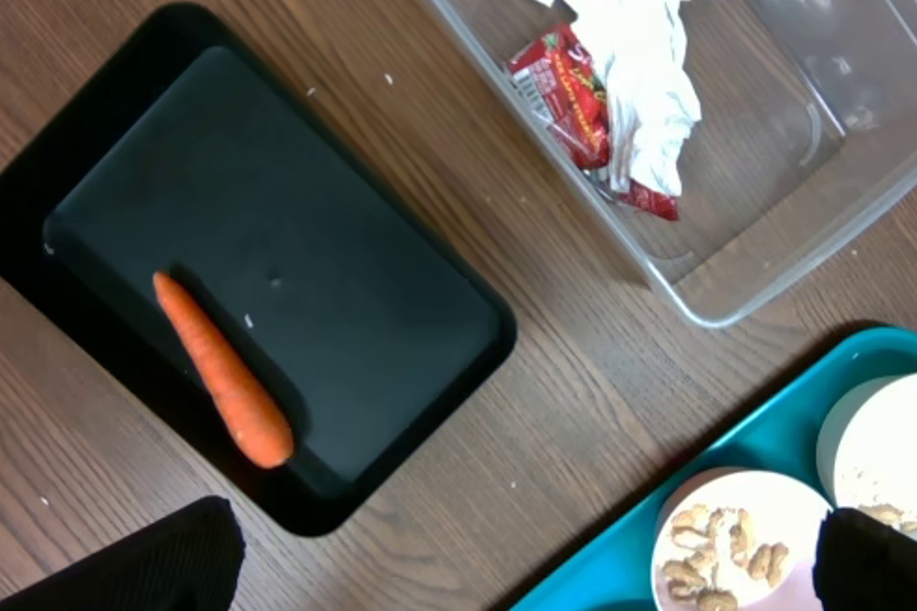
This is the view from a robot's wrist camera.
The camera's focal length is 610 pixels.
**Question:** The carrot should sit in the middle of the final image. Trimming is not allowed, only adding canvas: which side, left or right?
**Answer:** Left

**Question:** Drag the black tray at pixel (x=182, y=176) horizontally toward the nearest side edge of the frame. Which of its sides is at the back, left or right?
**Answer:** Right

